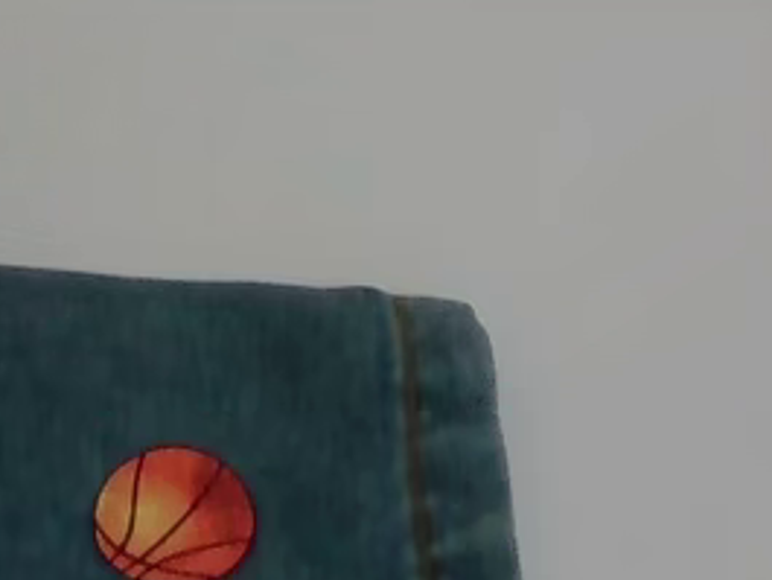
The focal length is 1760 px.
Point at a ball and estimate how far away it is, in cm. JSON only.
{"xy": [176, 523], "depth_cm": 29.3}
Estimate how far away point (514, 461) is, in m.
0.31
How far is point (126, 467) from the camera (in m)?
0.30
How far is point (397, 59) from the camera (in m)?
0.37
